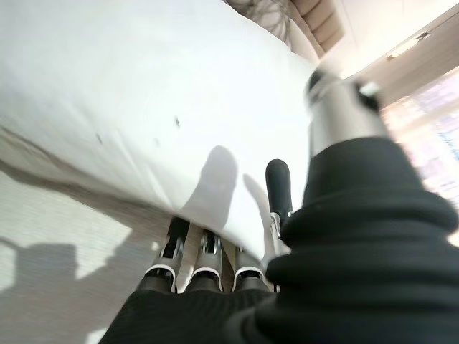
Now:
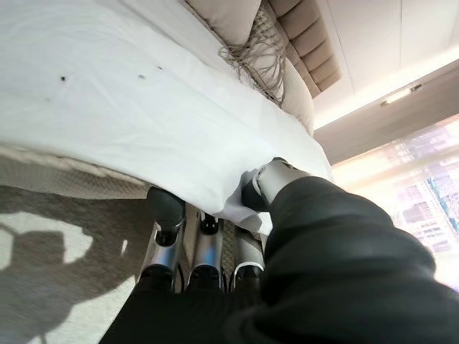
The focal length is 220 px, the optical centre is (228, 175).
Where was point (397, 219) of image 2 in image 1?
hidden
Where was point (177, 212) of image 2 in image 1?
on the gripper
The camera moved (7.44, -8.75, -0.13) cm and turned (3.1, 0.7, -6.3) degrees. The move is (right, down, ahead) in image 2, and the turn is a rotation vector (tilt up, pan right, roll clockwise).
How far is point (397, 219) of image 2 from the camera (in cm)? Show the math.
In image 1: hidden, so can't triangulate
Estimated depth ~ 175.2 cm
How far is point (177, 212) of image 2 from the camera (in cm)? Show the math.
In image 1: it moves with the camera, so can't triangulate
Estimated depth ~ 9.6 cm
